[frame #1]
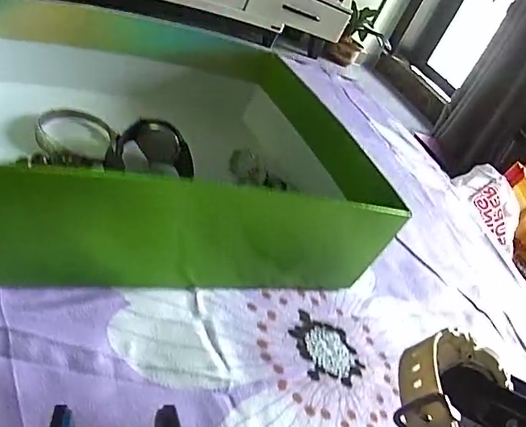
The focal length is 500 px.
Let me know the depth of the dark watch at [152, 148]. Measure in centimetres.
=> roughly 32.6 centimeters
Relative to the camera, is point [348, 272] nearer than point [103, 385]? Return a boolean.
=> false
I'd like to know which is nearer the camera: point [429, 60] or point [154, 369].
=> point [154, 369]
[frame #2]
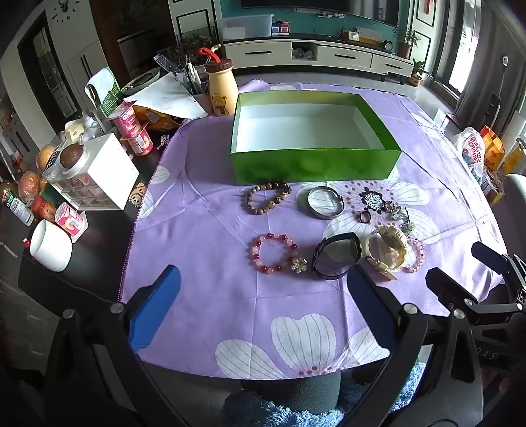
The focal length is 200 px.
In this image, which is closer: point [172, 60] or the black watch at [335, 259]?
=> the black watch at [335, 259]
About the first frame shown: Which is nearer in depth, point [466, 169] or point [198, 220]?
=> point [198, 220]
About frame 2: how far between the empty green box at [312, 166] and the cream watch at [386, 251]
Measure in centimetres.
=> roughly 17.3 centimeters
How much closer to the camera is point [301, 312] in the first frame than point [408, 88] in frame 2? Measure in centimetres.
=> 131.2 centimeters
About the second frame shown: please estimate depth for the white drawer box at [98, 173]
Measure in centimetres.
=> roughly 25.5 centimeters
